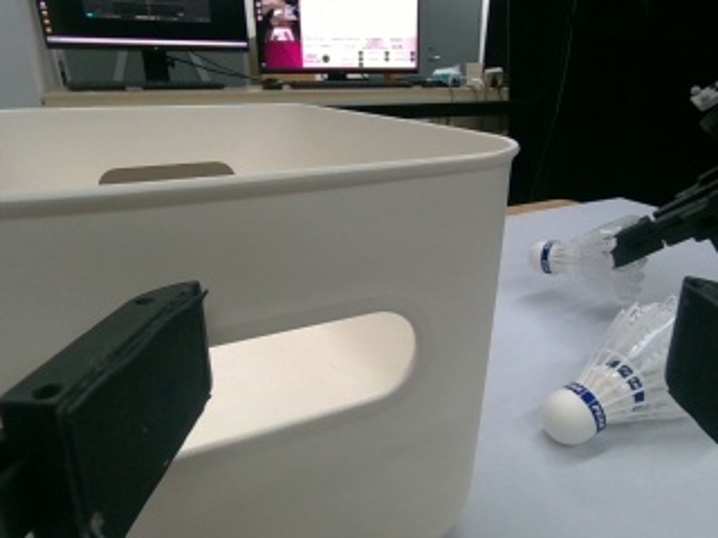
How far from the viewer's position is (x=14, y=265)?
0.086 metres

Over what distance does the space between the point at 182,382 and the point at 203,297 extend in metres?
0.024

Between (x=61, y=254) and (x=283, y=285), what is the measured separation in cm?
4.1

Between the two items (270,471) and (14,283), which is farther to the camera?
(270,471)

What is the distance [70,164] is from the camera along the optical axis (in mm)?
303

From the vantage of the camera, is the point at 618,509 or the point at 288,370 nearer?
the point at 618,509

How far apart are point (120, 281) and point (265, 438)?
52 millimetres

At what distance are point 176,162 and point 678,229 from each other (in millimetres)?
332

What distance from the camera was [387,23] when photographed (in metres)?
1.814

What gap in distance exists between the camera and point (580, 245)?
1.195ft

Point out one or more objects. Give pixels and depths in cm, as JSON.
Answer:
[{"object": "held shuttlecock", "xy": [571, 256], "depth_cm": 36.9}, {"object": "bin wall", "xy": [247, 225], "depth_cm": 9.9}]

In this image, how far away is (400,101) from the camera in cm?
148.3

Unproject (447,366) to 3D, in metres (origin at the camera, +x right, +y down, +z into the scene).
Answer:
(0.026, 0.028, 0.140)

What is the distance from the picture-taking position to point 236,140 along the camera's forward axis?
0.337 metres

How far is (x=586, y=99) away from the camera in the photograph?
1.409m

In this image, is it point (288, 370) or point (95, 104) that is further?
point (95, 104)

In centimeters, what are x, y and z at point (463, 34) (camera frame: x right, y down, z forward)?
(65.6, -147.3, 301.4)

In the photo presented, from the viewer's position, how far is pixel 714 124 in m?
0.281
